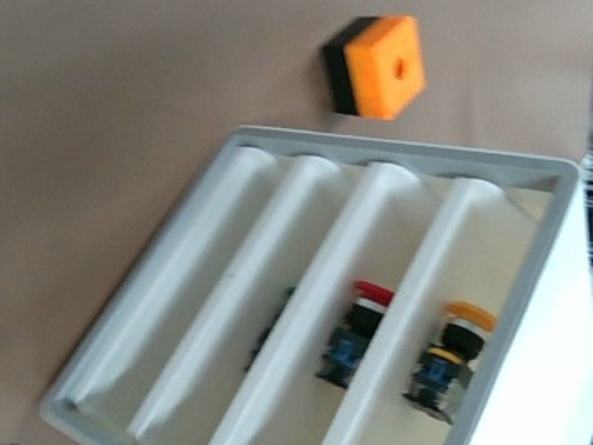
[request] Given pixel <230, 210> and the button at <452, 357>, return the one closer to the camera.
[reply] The button at <452, 357>
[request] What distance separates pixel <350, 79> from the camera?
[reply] Around 63.7 cm
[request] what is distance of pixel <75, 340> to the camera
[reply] Around 48.0 cm
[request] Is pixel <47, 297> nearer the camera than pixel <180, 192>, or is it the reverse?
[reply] Pixel <47, 297>
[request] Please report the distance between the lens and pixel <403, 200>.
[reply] Around 49.1 cm
